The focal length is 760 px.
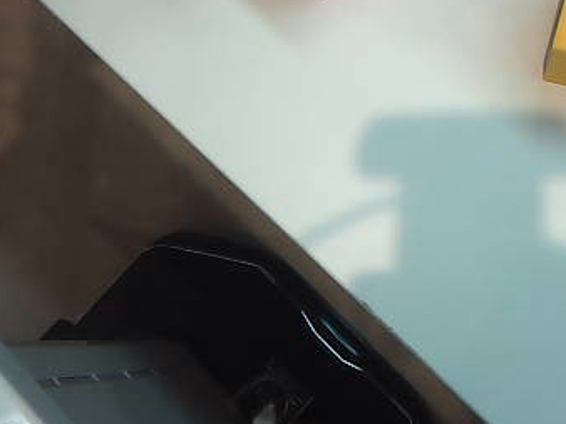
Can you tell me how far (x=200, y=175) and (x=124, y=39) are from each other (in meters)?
0.810

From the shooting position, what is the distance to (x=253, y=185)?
1.082 feet

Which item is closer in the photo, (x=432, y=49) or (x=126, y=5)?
(x=432, y=49)

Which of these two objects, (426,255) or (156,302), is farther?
(156,302)

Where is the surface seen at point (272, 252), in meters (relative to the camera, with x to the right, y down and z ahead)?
(-0.015, 0.058, 1.116)

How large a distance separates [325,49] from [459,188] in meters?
0.083

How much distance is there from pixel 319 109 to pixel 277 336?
0.698 m

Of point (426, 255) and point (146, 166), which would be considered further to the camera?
point (146, 166)

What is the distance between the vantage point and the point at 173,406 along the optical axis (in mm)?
801

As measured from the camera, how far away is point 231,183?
1.094 feet

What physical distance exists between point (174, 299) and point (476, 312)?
29.75 inches

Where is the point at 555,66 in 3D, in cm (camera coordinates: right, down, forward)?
(10.1, -5.4, 27.5)

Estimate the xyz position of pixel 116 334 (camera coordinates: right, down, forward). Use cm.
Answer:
(-21.6, 15.9, 103.5)

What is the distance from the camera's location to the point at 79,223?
1207 mm

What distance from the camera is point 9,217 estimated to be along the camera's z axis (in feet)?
4.061

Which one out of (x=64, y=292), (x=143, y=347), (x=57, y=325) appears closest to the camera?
(x=143, y=347)

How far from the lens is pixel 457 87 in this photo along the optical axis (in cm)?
30.9

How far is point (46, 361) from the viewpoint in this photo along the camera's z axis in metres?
0.658

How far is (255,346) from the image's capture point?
0.994 m

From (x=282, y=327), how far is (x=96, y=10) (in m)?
0.689

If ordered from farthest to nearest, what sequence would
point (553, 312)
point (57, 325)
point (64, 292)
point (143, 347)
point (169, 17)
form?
point (64, 292), point (57, 325), point (143, 347), point (169, 17), point (553, 312)

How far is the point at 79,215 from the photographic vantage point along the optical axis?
120.7 centimetres

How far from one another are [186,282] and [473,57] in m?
0.761
